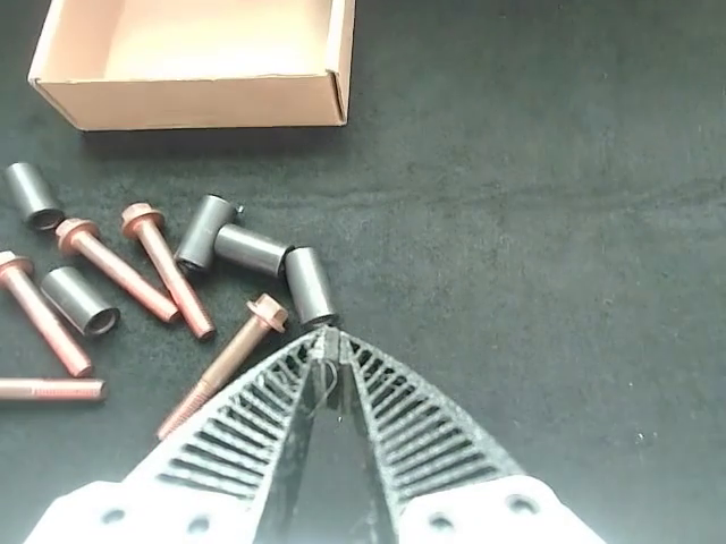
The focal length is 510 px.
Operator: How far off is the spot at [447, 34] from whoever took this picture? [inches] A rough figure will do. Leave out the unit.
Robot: 12
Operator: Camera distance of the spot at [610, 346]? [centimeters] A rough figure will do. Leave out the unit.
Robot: 22
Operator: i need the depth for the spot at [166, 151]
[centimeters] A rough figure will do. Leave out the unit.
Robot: 28
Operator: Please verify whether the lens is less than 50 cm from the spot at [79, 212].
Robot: Yes
